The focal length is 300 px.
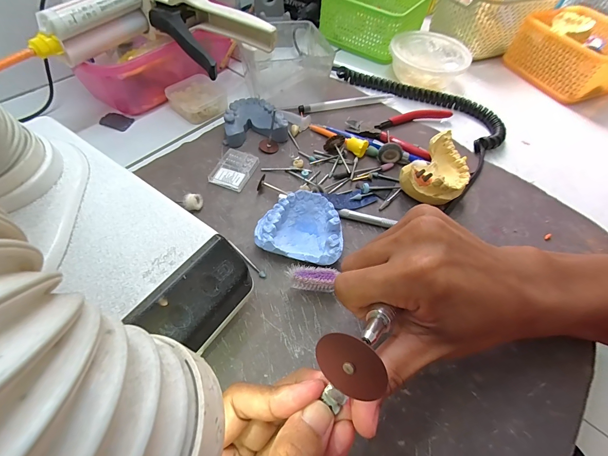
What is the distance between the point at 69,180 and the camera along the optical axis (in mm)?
191

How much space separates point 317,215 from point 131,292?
0.489 feet

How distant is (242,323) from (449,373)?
0.490ft

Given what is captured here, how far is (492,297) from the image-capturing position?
155 mm

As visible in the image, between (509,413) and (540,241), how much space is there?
0.164m

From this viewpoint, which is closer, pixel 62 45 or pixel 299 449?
pixel 299 449

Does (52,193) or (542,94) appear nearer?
(52,193)

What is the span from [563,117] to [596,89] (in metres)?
0.062

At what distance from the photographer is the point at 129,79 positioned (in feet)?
1.070

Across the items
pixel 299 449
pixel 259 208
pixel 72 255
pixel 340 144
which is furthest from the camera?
pixel 340 144

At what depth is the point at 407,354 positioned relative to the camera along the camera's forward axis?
154mm

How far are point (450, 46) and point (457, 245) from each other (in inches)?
14.71

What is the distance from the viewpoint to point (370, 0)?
0.517 meters

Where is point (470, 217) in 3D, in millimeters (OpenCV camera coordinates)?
(162, -10, 294)

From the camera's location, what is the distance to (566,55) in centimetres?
39.7

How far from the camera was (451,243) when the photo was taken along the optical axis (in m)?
0.155

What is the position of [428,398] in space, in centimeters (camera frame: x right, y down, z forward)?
(8.3, 11.3, 20.2)

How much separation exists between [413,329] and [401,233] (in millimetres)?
51

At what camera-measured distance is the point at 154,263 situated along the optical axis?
0.169 m

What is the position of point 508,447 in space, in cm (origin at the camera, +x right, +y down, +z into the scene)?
(12.8, 13.7, 19.0)

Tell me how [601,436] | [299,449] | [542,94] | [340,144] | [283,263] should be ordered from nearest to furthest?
[299,449] < [283,263] < [340,144] < [542,94] < [601,436]

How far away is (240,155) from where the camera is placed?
31.0cm

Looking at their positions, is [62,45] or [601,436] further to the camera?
[601,436]
